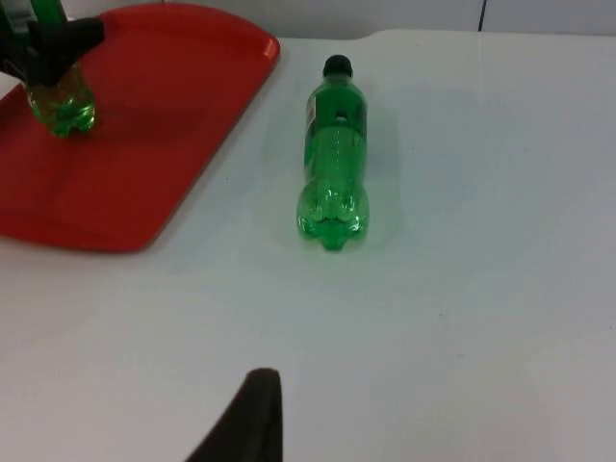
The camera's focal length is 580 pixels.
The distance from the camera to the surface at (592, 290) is 46.6 centimetres.
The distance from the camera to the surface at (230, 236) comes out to 52.3 centimetres.
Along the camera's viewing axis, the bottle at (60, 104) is 59.5 centimetres out.
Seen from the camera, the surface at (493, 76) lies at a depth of 65.8 centimetres.
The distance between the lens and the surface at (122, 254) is 51.5 centimetres.
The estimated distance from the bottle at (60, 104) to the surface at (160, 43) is 18.6 centimetres.
